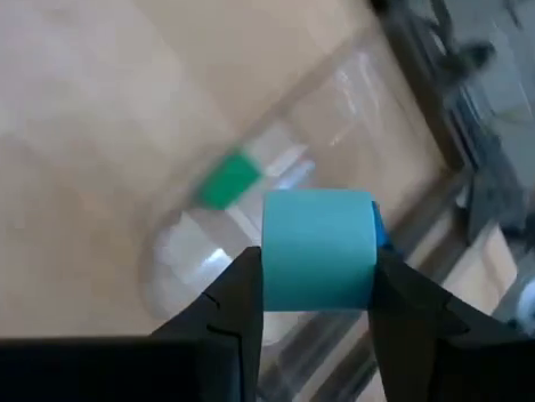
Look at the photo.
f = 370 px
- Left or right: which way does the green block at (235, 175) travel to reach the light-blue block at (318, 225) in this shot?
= right
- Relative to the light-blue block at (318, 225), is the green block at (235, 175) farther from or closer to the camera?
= farther
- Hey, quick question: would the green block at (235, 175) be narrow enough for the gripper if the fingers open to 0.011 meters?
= no
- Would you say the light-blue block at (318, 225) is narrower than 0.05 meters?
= yes
